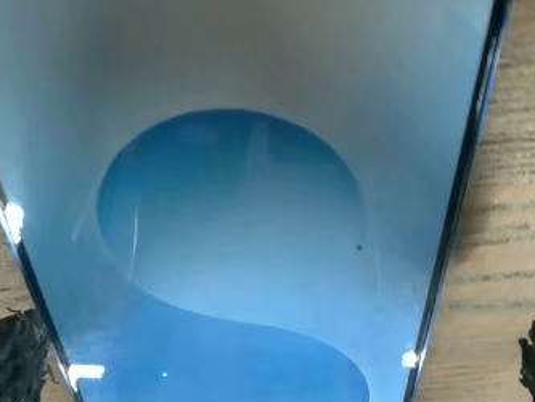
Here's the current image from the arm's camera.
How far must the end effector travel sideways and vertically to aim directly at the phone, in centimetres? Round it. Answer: 1 to the left; 5 up
